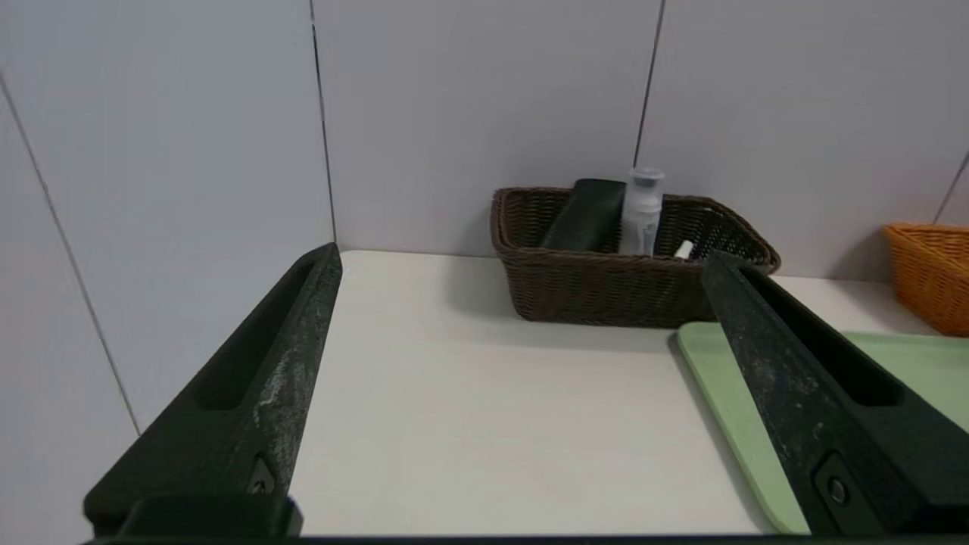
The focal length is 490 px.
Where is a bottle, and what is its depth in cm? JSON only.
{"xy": [644, 191], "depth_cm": 51.0}
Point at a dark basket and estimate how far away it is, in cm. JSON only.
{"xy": [593, 288], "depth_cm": 50.8}
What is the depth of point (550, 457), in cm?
37.7
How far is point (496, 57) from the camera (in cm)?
57.4
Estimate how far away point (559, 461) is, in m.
0.374
